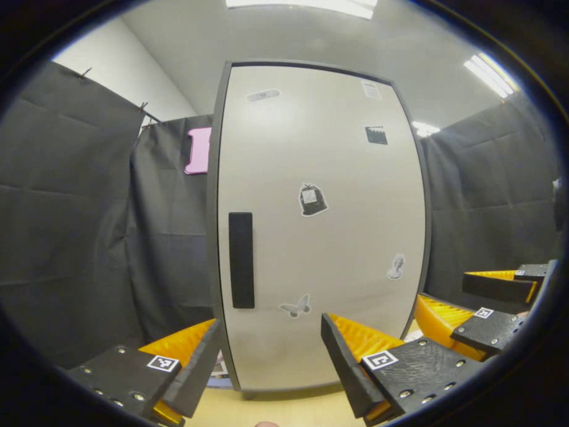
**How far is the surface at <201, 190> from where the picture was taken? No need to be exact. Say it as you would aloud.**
ninety-six centimetres

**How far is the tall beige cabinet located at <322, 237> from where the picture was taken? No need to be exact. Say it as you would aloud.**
twenty-nine centimetres

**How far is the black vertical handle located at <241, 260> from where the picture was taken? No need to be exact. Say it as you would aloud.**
twenty-seven centimetres

